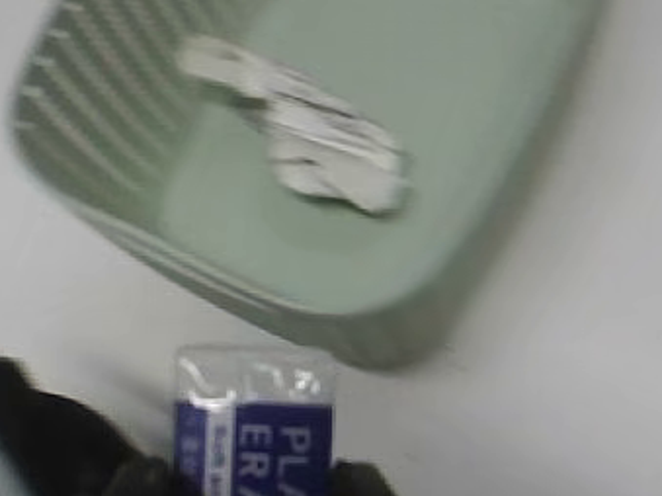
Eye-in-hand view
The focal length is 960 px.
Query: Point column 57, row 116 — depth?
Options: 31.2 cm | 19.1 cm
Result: 31.2 cm
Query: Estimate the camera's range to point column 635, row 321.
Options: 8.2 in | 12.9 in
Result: 12.9 in
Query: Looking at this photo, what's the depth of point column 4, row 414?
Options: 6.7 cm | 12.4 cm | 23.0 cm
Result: 23.0 cm
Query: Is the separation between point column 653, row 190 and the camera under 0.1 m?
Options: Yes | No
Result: No
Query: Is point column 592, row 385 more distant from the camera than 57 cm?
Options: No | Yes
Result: No
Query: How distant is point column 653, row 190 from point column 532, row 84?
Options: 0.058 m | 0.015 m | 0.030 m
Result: 0.058 m
